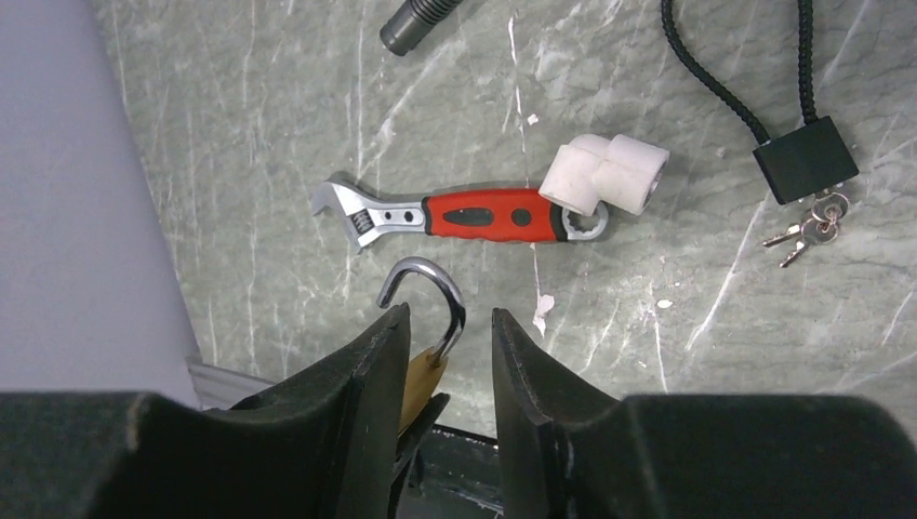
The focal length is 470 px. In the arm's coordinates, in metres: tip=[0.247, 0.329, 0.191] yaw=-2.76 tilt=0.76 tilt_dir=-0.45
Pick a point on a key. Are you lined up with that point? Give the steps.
Key: pixel (832, 204)
Going straight down, the gripper lands at: (610, 211)
Gap right in the picture ≈ 0.106 m
Gap up in the picture ≈ 0.015 m
Picture right, in the arm's axes = (cos(yaw), sin(yaw)) = (cos(-2.76), sin(-2.76)) = (-0.928, -0.372)
Picture up, in the arm's axes = (-sin(yaw), cos(yaw)) = (0.372, -0.928)
Move = gap right × picture right + gap up × picture up = 0.106 × (-0.928, -0.372) + 0.015 × (0.372, -0.928) = (-0.093, -0.053) m
New position = tip + move = (0.247, 0.329) + (-0.093, -0.053) = (0.154, 0.276) m
Length of the move = √((-0.093)² + (-0.053)²) = 0.107 m
Lined up (within 0.02 m)? 0.107 ≥ 0.02, so no
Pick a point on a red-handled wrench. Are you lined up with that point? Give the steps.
Red-handled wrench: pixel (497, 215)
Going straight down, the gripper lands at: (610, 211)
Gap right in the picture ≈ -0.072 m
Gap up in the picture ≈ -0.011 m
Picture right, in the arm's axes = (cos(yaw), sin(yaw)) = (cos(-2.76), sin(-2.76)) = (-0.928, -0.372)
Picture up, in the arm's axes = (-sin(yaw), cos(yaw)) = (0.372, -0.928)
Move = gap right × picture right + gap up × picture up = -0.072 × (-0.928, -0.372) + (-0.011) × (0.372, -0.928) = (0.063, 0.037) m
New position = tip + move = (0.247, 0.329) + (0.063, 0.037) = (0.310, 0.366) m
Length of the move = √(0.063² + 0.037²) = 0.073 m
Lined up (within 0.02 m)? 0.073 ≥ 0.02, so no
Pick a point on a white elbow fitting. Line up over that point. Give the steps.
White elbow fitting: pixel (606, 170)
Going straight down, the gripper lands at: (610, 211)
Gap right in the picture ≈ 0.003 m
Gap up in the picture ≈ 0.028 m
Picture right, in the arm's axes = (cos(yaw), sin(yaw)) = (cos(-2.76), sin(-2.76)) = (-0.928, -0.372)
Picture up, in the arm's axes = (-sin(yaw), cos(yaw)) = (0.372, -0.928)
Move = gap right × picture right + gap up × picture up = 0.003 × (-0.928, -0.372) + 0.028 × (0.372, -0.928) = (0.008, -0.027) m
New position = tip + move = (0.247, 0.329) + (0.008, -0.027) = (0.255, 0.302) m
Length of the move = √(0.008² + (-0.027)²) = 0.028 m
Already lined up (within 0.02 m)? 0.028 ≥ 0.02, so no
